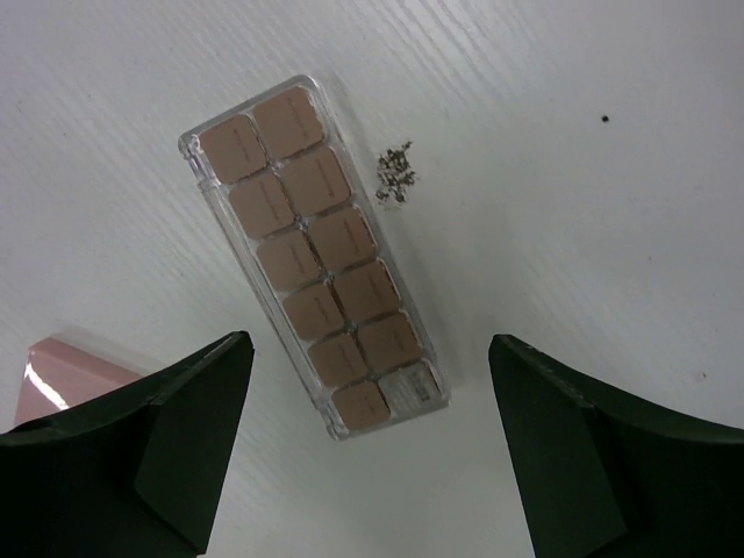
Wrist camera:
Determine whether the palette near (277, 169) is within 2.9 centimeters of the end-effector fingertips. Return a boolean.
false
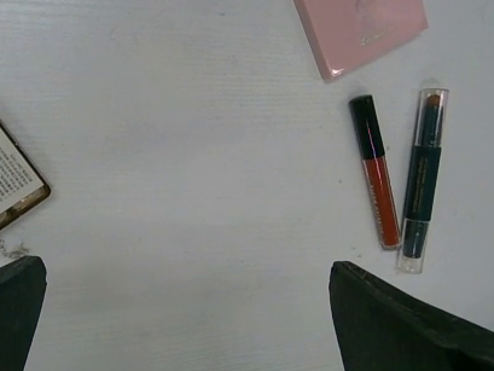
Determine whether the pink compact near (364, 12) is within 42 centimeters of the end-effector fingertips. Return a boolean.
true
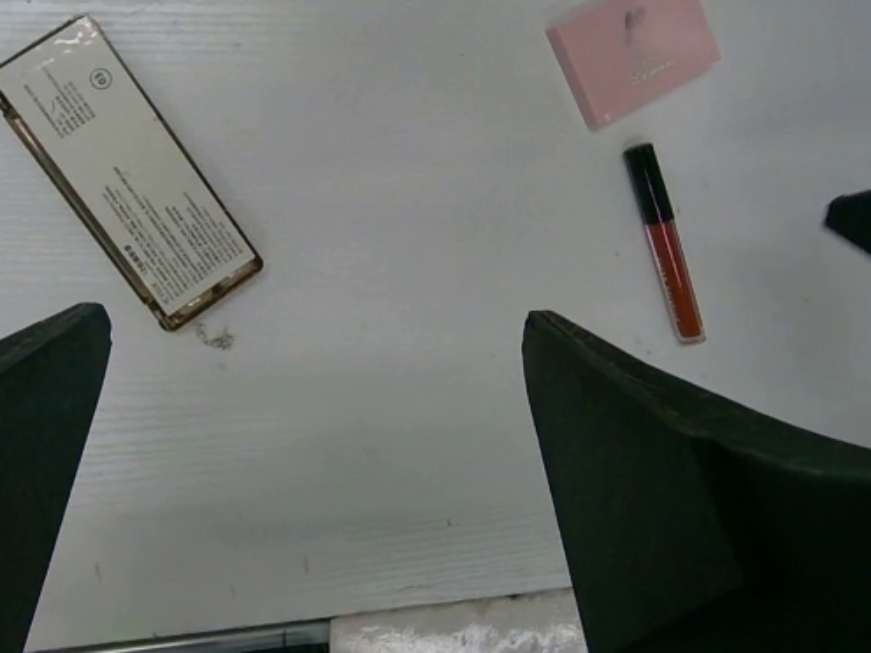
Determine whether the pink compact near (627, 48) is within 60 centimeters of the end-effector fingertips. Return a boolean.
true
